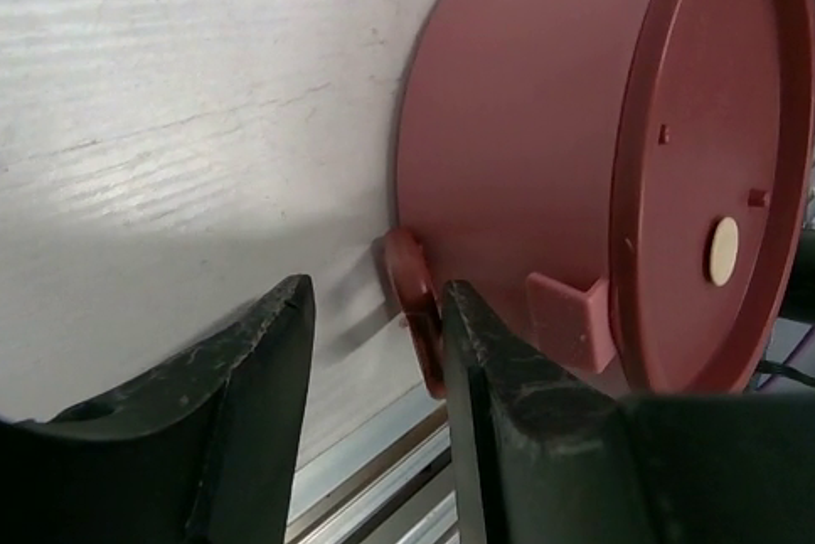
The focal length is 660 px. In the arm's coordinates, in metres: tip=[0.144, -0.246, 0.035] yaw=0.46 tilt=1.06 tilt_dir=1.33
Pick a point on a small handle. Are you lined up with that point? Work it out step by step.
Small handle: pixel (571, 320)
Spot straight below the gripper: (307, 276)
Error right in the image ≈ 0.023 m
Error up in the image ≈ -0.005 m
Image right, in the arm's axes = (cos(yaw), sin(yaw)) = (cos(0.46), sin(0.46)) = (0.896, 0.444)
Image up, in the arm's axes = (-sin(yaw), cos(yaw)) = (-0.444, 0.896)
Move = error right × image right + error up × image up = 0.023 × (0.896, 0.444) + (-0.005) × (-0.444, 0.896) = (0.023, 0.006) m
New position = tip + move = (0.144, -0.246) + (0.023, 0.006) = (0.167, -0.240) m
Distance to move = √(0.023² + 0.006²) = 0.024 m
Lined up (within 0.02 m)? 0.024 ≥ 0.02, so no
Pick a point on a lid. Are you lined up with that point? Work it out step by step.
Lid: pixel (721, 95)
Spot straight below the gripper: (307, 276)
Error right in the image ≈ 0.093 m
Error up in the image ≈ 0.046 m
Image right, in the arm's axes = (cos(yaw), sin(yaw)) = (cos(0.46), sin(0.46)) = (0.896, 0.444)
Image up, in the arm's axes = (-sin(yaw), cos(yaw)) = (-0.444, 0.896)
Move = error right × image right + error up × image up = 0.093 × (0.896, 0.444) + 0.046 × (-0.444, 0.896) = (0.063, 0.083) m
New position = tip + move = (0.144, -0.246) + (0.063, 0.083) = (0.207, -0.163) m
Distance to move = √(0.063² + 0.083²) = 0.104 m
Lined up (within 0.02 m)? 0.104 ≥ 0.02, so no
